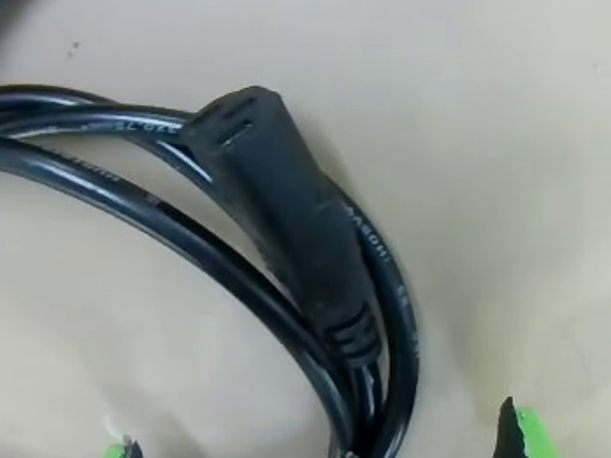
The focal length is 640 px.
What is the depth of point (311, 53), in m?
0.123
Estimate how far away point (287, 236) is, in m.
0.105
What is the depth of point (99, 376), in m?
0.156
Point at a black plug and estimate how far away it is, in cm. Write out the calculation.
Location: (297, 230)
Opposite edges: (260, 251), (343, 201)
Span in the image = sqrt((343 - 260)**2 + (251 - 201)**2) = 97 px
Real span ~ 1.7 cm
Distance from the camera = focal length * real span / span in the image = 640 * 1.7 / 97 = 11.2 cm
